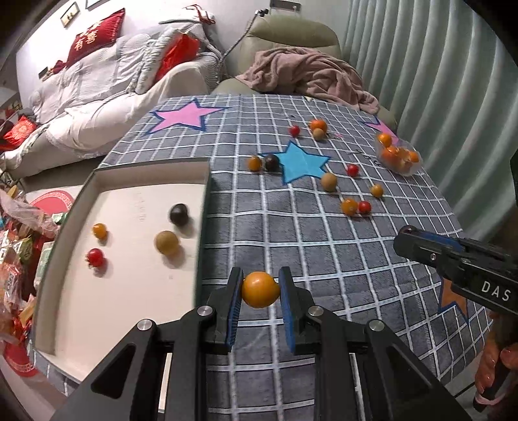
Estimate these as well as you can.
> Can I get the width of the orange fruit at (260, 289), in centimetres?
2.2 centimetres
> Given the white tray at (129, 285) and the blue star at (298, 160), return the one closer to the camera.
The white tray
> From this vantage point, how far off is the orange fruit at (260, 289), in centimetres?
10.5 centimetres
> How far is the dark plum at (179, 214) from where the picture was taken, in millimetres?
210 millimetres
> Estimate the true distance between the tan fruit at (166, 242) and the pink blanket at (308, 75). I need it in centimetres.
101.7 centimetres
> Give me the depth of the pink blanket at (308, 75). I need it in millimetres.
788 millimetres
